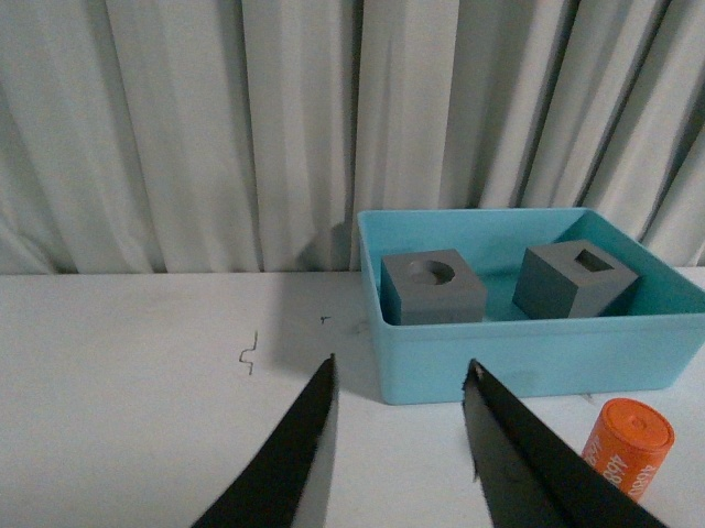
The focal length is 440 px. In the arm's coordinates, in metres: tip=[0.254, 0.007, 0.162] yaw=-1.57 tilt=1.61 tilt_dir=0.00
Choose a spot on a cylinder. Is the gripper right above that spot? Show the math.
Cylinder: at (628, 444)
Going straight down, the gripper lands: below the picture
Error right in the picture ≈ 0.184 m
Error up in the picture ≈ 0.124 m
Picture right, in the arm's axes = (cos(yaw), sin(yaw)) = (cos(-1.57), sin(-1.57)) = (0.001, -1.000)
Picture up, in the arm's axes = (-sin(yaw), cos(yaw)) = (1.000, 0.001)
Move = error right * picture right + error up * picture up = 0.184 * (0.001, -1.000) + 0.124 * (1.000, 0.001) = (0.124, -0.184) m
Goal = tip + move = (0.254, 0.007) + (0.124, -0.184) = (0.378, -0.177) m
Distance to move = sqrt(0.124^2 + (-0.184)^2) = 0.222 m
Lined up (within 0.02 m)? 0.222 >= 0.02, so no
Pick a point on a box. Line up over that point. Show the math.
Box: at (529, 359)
Going straight down, the gripper lands: below the picture
Error right in the picture ≈ 0.161 m
Error up in the picture ≈ 0.236 m
Picture right, in the arm's axes = (cos(yaw), sin(yaw)) = (cos(-1.57), sin(-1.57)) = (0.001, -1.000)
Picture up, in the arm's axes = (-sin(yaw), cos(yaw)) = (1.000, 0.001)
Move = error right * picture right + error up * picture up = 0.161 * (0.001, -1.000) + 0.236 * (1.000, 0.001) = (0.236, -0.161) m
Goal = tip + move = (0.254, 0.007) + (0.236, -0.161) = (0.490, -0.154) m
Distance to move = sqrt(0.236^2 + (-0.161)^2) = 0.286 m
Already lined up (within 0.02 m)? 0.286 >= 0.02, so no
